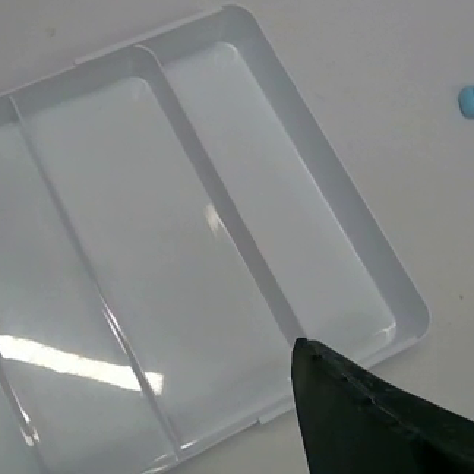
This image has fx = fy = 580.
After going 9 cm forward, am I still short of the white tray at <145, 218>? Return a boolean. true
